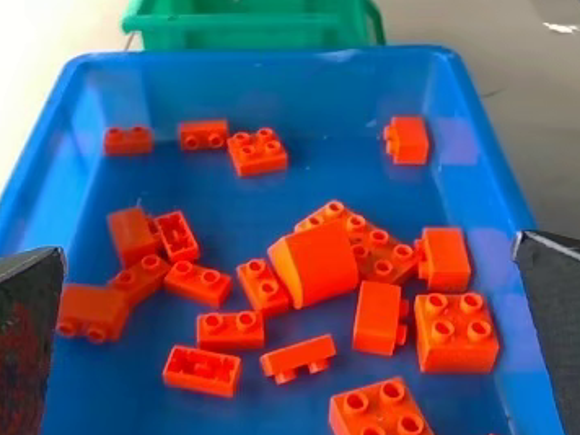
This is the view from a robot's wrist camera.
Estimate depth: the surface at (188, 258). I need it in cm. 30.4
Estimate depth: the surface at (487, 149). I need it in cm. 29.8
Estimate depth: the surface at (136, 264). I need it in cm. 30.3
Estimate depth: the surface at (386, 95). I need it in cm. 37.2
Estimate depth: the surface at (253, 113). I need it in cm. 37.5
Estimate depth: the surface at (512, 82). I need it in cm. 44.9
